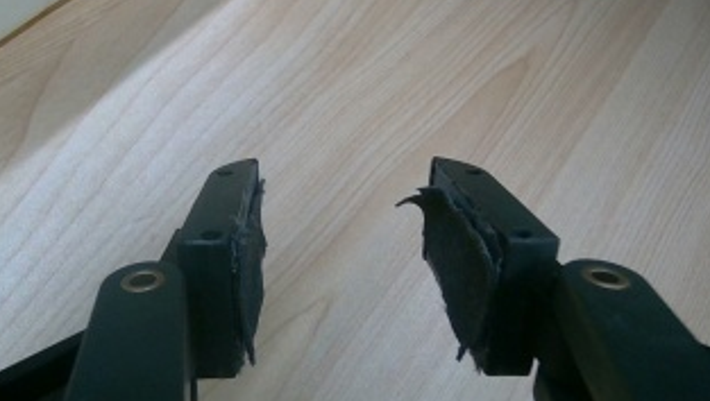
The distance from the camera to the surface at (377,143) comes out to 19.2 centimetres.
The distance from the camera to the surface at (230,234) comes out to 7.9 centimetres.
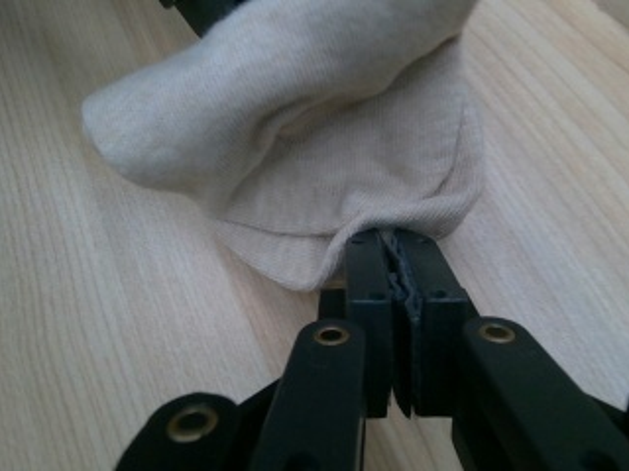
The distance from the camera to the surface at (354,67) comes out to 7.5 centimetres.
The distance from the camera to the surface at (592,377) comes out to 10.1 centimetres.
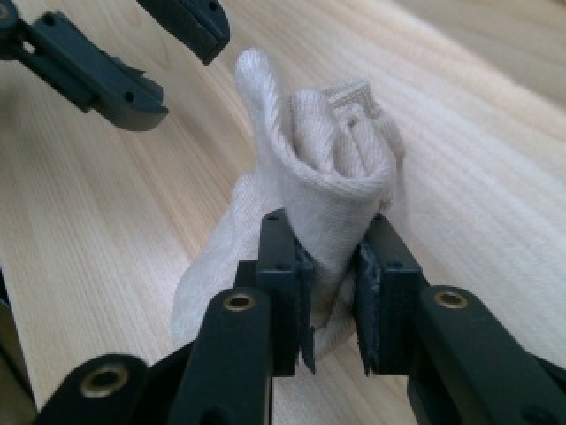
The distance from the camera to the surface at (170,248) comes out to 16.7 centimetres.
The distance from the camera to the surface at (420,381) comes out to 7.0 centimetres.
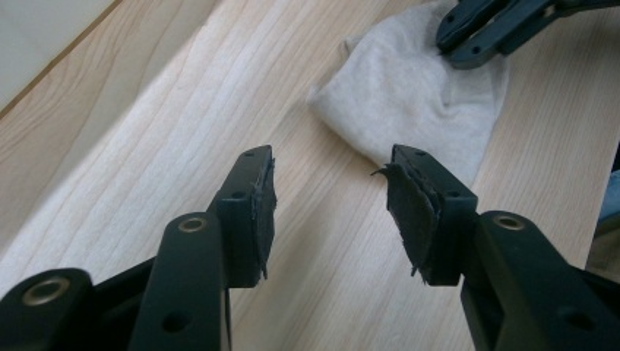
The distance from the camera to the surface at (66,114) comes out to 14.6 centimetres.
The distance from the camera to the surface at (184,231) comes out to 7.3 centimetres.
